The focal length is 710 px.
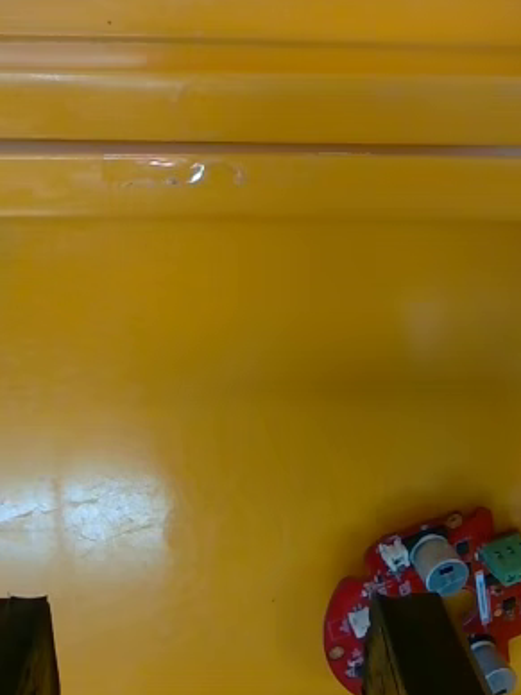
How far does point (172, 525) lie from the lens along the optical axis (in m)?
0.271

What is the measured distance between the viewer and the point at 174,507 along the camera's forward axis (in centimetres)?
26.7

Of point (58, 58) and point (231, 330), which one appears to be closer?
point (58, 58)

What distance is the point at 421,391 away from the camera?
0.255 metres

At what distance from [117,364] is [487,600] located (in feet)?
0.554

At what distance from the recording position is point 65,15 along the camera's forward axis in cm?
19.1

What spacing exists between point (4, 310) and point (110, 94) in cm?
10.8

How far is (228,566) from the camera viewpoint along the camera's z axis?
0.281 meters

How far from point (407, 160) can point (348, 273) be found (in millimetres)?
80

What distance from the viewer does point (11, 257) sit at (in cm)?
22.1

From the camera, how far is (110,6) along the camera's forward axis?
191 mm

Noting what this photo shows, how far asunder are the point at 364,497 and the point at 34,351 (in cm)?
13.2

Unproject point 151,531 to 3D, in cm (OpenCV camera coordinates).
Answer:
(-4.2, 6.9, 27.1)

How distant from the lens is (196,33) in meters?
0.197

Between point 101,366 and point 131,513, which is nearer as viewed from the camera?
point 101,366

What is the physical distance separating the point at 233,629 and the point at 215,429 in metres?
0.095

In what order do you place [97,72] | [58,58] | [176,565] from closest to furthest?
1. [97,72]
2. [58,58]
3. [176,565]

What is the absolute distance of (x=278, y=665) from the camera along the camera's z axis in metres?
0.306

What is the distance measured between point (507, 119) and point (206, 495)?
6.73 inches

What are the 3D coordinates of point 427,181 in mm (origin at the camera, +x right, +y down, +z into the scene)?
(37, -37, 158)

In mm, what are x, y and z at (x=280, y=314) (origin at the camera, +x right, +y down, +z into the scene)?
(6, -11, 238)

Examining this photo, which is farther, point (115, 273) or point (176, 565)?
point (176, 565)

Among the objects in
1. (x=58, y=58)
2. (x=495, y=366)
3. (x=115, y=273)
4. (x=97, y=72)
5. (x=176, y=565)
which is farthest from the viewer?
(x=176, y=565)
